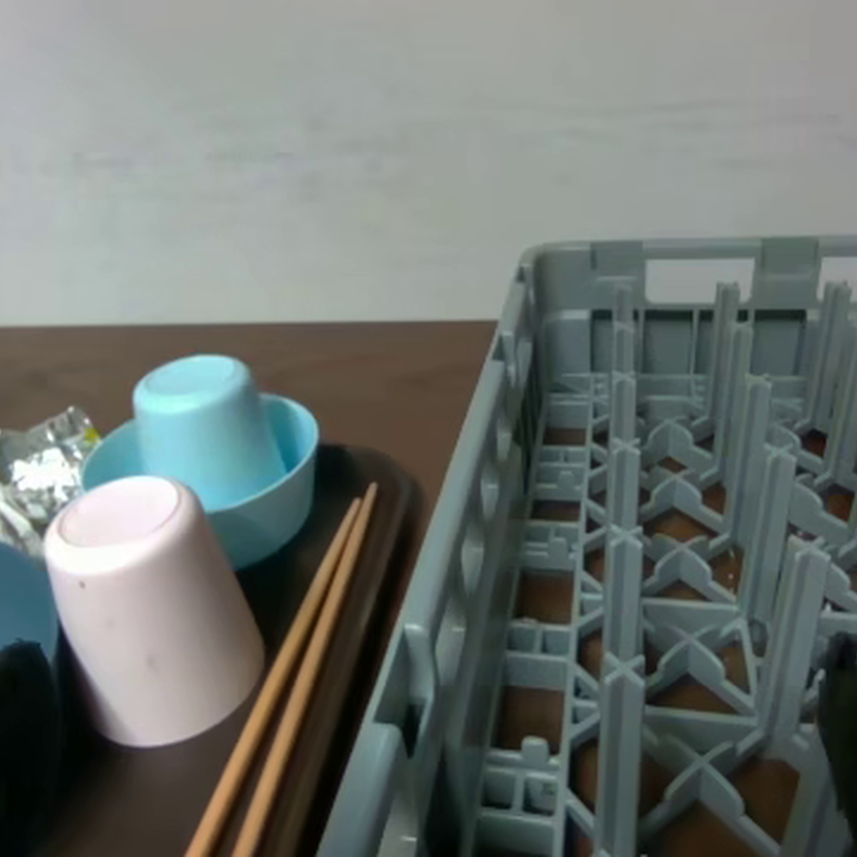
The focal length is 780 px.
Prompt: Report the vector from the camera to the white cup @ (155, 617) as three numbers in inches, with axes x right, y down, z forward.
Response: (-3.7, 2.6, 10.6)

